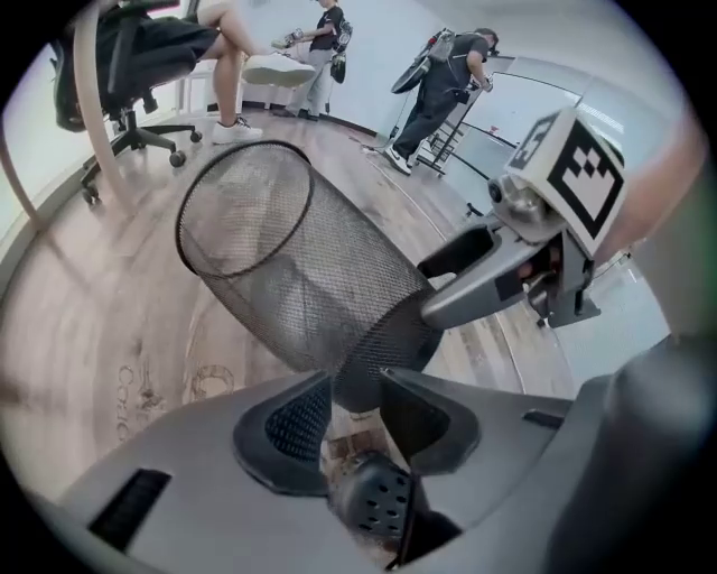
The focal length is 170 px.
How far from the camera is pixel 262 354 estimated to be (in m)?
0.23

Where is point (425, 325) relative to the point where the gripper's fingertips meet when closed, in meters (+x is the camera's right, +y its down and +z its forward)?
(0.048, -0.023, 0.014)

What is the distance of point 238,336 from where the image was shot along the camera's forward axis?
23.4 centimetres

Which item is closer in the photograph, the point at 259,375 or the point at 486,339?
the point at 259,375

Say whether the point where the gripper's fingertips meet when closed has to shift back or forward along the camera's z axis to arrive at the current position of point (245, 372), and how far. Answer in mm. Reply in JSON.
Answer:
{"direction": "forward", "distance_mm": 101}

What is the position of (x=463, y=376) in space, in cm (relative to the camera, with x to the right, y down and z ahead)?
(26.9, 21.8, 34.2)

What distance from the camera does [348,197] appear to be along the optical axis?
0.61m

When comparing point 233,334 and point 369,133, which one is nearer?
point 233,334

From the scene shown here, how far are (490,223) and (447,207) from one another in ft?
4.42

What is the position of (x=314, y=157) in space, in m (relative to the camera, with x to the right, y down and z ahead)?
(-0.216, -0.716, 0.775)

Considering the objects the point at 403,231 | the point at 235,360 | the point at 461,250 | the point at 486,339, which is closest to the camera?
the point at 461,250

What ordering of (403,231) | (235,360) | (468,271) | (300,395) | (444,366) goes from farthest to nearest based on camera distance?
(403,231) → (444,366) → (235,360) → (468,271) → (300,395)

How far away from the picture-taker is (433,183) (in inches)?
62.27

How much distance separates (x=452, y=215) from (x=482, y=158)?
121.3 centimetres

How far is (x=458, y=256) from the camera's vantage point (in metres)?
0.17

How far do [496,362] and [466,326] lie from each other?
0.548 feet

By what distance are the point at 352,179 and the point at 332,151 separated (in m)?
0.47

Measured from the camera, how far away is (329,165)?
771 millimetres

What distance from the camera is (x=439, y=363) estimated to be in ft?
1.11

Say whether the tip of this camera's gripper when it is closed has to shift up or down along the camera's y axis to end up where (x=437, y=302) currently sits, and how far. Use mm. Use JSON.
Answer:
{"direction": "up", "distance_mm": 43}

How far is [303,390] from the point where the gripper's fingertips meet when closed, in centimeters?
5.2

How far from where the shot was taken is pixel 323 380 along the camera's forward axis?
0.281ft

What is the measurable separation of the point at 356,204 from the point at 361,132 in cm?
280.2

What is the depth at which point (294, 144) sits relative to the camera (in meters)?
0.84

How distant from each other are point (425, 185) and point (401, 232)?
1135 millimetres

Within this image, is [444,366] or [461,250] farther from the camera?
[444,366]

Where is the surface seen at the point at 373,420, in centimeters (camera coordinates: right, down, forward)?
(3.3, 22.2, 23.5)
